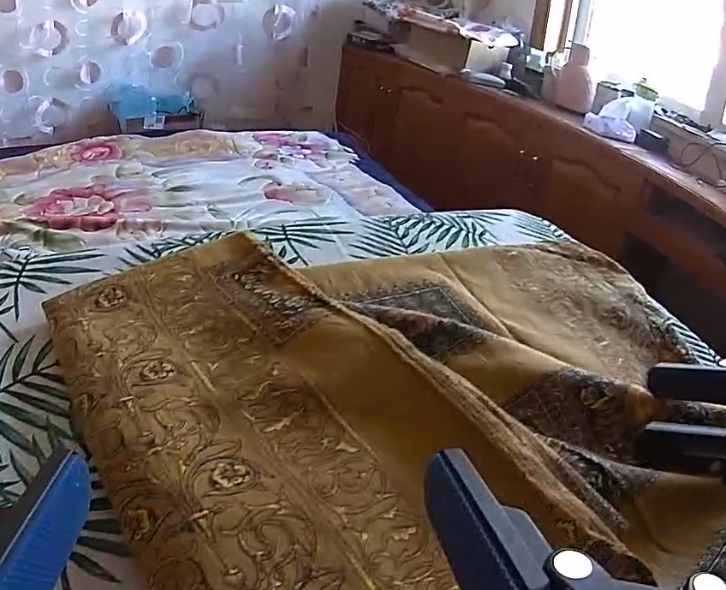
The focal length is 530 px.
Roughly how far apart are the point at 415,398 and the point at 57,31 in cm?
189.7

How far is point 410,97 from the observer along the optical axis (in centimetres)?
187.1

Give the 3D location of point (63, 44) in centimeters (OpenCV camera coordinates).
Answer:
(-100.1, -91.6, 149.9)

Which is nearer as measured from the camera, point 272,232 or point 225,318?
point 225,318

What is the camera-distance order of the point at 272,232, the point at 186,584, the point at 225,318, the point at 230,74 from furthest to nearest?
1. the point at 230,74
2. the point at 272,232
3. the point at 225,318
4. the point at 186,584

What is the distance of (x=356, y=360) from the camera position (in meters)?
0.24

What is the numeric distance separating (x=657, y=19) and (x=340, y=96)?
1.37m

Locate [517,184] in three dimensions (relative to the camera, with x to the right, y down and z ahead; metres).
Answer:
(0.487, -0.339, 1.575)

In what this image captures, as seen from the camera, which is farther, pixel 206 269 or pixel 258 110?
pixel 258 110

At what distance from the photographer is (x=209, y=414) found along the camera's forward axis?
0.21 meters

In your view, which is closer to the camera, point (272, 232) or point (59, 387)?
point (59, 387)

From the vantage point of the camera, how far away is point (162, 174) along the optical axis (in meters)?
1.12

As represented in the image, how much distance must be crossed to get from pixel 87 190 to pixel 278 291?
918 millimetres

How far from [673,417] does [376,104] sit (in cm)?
195.7

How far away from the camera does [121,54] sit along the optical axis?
5.408 ft

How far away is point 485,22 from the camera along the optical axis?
1882mm

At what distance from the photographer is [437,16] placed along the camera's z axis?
171.5 centimetres

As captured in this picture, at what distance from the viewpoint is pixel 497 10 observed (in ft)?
6.17

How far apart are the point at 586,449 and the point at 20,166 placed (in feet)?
4.18

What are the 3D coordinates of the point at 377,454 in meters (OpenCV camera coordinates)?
(0.007, 0.063, 0.207)

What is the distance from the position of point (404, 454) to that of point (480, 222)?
0.33m

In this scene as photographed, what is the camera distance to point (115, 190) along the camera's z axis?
1.01 metres

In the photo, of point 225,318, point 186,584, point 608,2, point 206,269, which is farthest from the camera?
point 608,2
